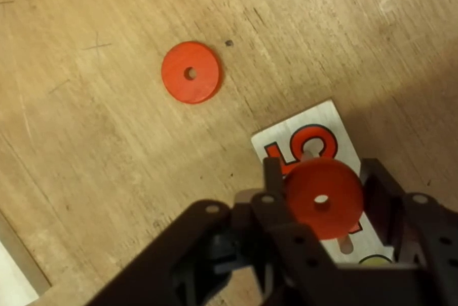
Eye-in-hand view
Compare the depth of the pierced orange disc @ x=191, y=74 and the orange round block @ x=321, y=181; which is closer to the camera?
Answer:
The orange round block
